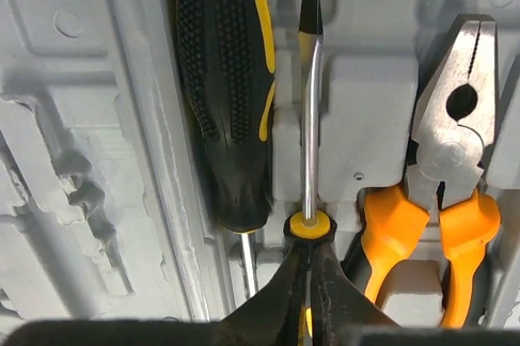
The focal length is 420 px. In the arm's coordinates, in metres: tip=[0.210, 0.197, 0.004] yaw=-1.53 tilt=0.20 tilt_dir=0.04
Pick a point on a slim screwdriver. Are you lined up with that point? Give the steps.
Slim screwdriver: pixel (308, 223)
Where the gripper would land: (307, 240)
Gap right in the image ≈ 0.001 m
Gap up in the image ≈ 0.021 m
Image right, in the arm's axes = (cos(yaw), sin(yaw)) = (cos(-1.53), sin(-1.53)) = (0.041, -0.999)
Image up, in the arm's axes = (-sin(yaw), cos(yaw)) = (0.999, 0.041)
Move = gap right × image right + gap up × image up = 0.001 × (0.041, -0.999) + 0.021 × (0.999, 0.041) = (0.021, 0.000) m
Target = tip + move = (0.210, 0.197) + (0.021, 0.000) = (0.231, 0.197) m
Distance to move = √(0.021² + 0.000²) = 0.021 m
Lined up (within 0.02 m)? 0.021 ≥ 0.02, so no
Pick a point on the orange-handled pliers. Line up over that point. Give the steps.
Orange-handled pliers: pixel (444, 185)
Where the gripper would land: (307, 240)
Gap right in the image ≈ 0.040 m
Gap up in the image ≈ 0.036 m
Image right, in the arm's axes = (cos(yaw), sin(yaw)) = (cos(-1.53), sin(-1.53)) = (0.041, -0.999)
Image up, in the arm's axes = (-sin(yaw), cos(yaw)) = (0.999, 0.041)
Move = gap right × image right + gap up × image up = 0.040 × (0.041, -0.999) + 0.036 × (0.999, 0.041) = (0.038, -0.038) m
Target = tip + move = (0.210, 0.197) + (0.038, -0.038) = (0.248, 0.159) m
Distance to move = √(0.038² + (-0.038)²) = 0.054 m
Lined up already (within 0.02 m)? 0.054 ≥ 0.02, so no
